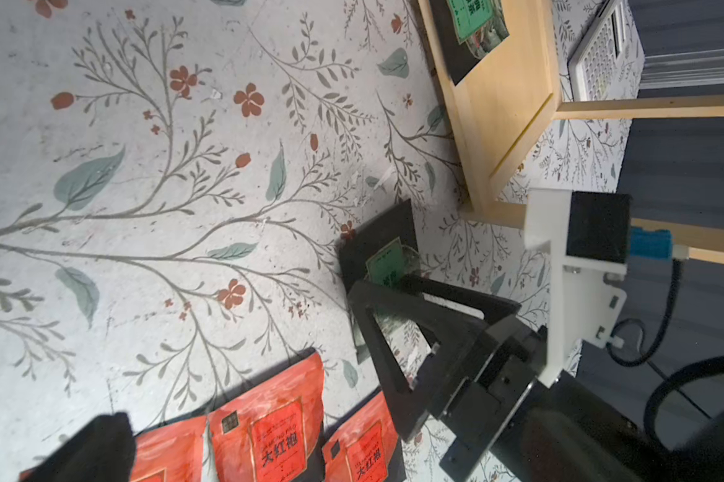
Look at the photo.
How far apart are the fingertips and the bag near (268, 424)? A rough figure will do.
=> The fingertips are 0.17 m from the bag near (268, 424).
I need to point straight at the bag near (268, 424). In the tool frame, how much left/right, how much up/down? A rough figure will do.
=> To line the gripper up with the bag near (268, 424) in its own frame, it should move 0.03 m to the left and 0.13 m down.
